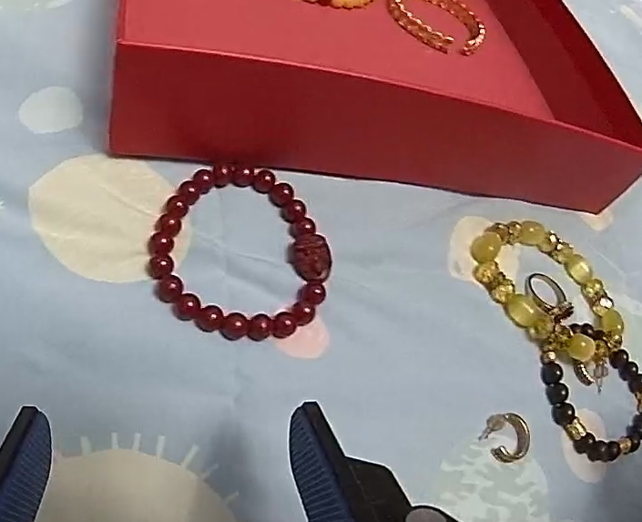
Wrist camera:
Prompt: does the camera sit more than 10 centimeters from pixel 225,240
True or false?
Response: True

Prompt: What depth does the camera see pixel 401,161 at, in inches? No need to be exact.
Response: Approximately 8 inches

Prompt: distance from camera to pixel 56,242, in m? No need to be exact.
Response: Approximately 0.16 meters

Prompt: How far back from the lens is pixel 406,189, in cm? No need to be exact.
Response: Approximately 22 centimeters

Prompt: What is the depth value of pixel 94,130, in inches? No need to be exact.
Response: Approximately 7 inches

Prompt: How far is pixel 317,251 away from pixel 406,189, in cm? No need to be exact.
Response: Approximately 6 centimeters

